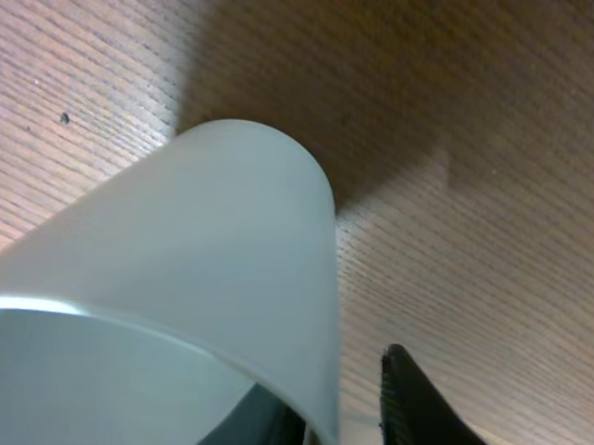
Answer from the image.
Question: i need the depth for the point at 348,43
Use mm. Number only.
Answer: 105

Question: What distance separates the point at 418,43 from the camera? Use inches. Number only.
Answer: 4.0

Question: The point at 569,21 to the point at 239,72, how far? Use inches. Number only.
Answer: 3.4

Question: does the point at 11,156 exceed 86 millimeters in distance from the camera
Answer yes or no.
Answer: yes

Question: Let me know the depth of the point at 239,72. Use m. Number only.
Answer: 0.115

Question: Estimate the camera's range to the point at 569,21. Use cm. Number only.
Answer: 9.2

